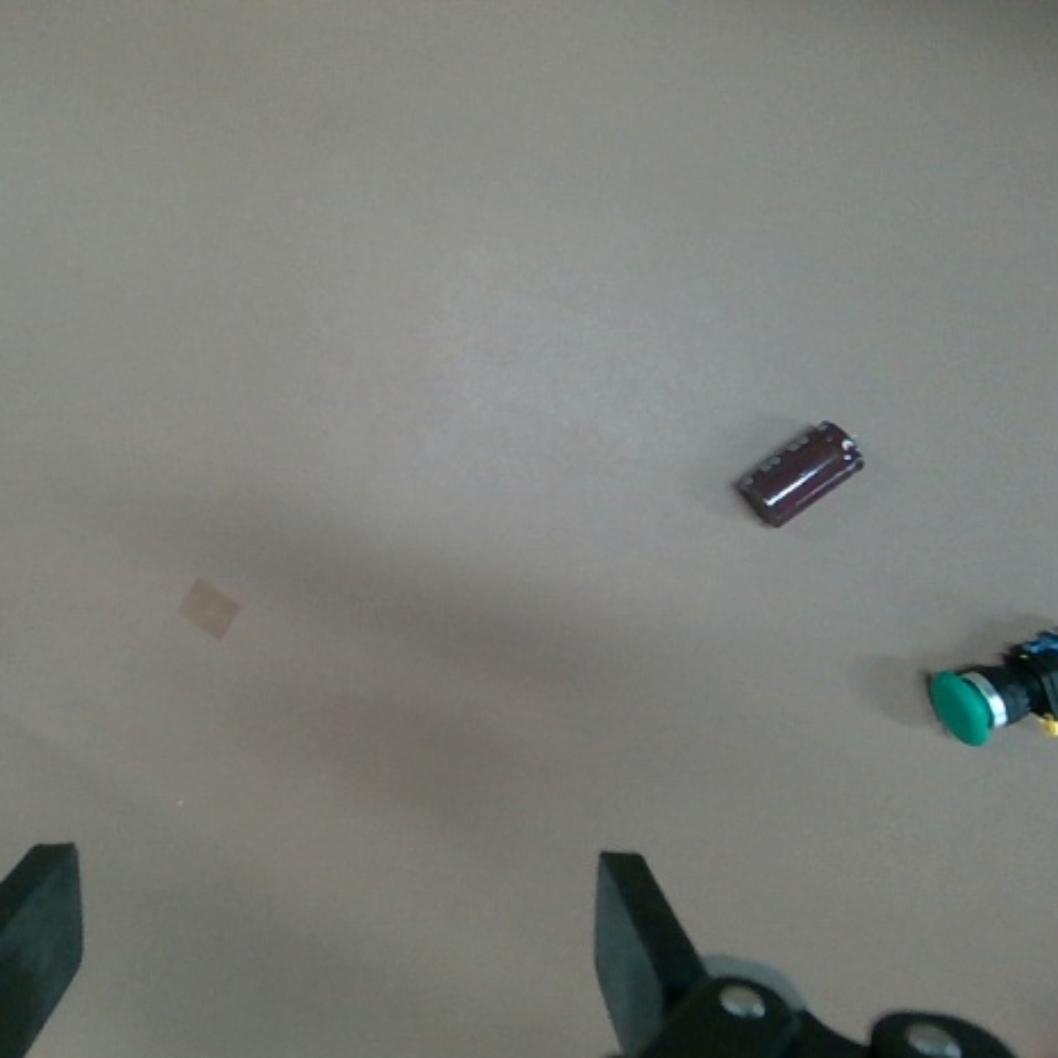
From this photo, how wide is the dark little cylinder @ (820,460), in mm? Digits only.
30

